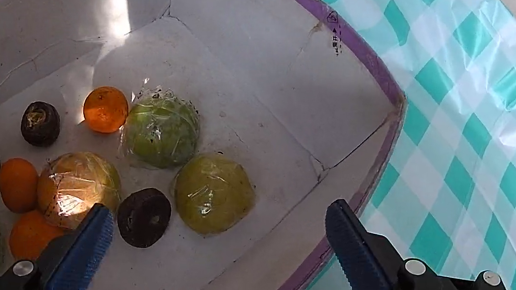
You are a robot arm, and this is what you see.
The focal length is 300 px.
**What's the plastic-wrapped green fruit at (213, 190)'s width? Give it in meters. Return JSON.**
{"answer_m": 0.06}

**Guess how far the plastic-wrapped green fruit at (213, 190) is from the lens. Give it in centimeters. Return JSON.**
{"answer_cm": 20}

